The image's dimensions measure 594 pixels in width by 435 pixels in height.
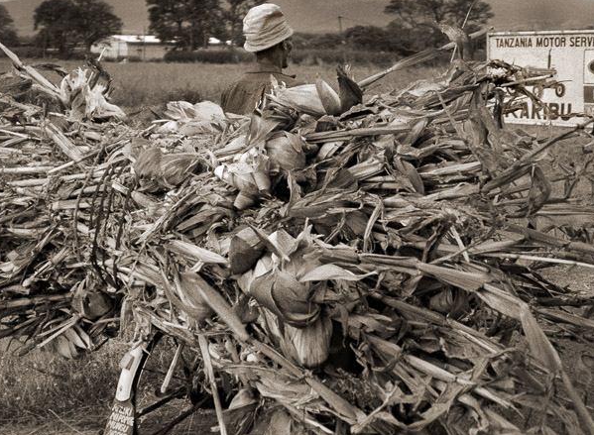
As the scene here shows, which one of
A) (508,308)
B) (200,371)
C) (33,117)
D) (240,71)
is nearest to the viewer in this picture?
(508,308)

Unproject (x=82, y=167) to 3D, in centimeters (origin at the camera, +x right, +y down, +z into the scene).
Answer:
(-85, -20, 312)

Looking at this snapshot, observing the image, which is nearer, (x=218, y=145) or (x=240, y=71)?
(x=218, y=145)

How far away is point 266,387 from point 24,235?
55.5 inches

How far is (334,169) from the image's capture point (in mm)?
2355

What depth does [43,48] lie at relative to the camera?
1732 cm

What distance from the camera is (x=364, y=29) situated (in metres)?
30.7

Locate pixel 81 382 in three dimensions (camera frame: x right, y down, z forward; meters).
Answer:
(-1.14, 0.88, 4.19)

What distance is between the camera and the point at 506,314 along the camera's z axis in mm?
1990

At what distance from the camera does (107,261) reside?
2994 mm

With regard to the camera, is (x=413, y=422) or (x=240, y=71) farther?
(x=240, y=71)

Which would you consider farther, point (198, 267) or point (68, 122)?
point (68, 122)

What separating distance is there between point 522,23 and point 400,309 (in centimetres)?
197

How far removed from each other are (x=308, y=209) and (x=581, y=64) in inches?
263

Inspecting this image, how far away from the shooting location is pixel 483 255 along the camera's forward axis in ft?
7.31

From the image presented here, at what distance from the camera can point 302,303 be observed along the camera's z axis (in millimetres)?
2145

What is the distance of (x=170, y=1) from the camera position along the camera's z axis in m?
45.8

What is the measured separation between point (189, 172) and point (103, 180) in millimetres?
454

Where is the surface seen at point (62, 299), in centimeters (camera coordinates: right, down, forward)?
(-98, 34, 330)

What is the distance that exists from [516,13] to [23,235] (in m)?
13.3

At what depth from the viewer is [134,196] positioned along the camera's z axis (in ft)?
9.37

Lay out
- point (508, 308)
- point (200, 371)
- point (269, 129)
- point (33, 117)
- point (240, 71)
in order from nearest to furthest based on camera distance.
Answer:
point (508, 308) < point (269, 129) < point (200, 371) < point (33, 117) < point (240, 71)

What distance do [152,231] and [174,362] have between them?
560 mm
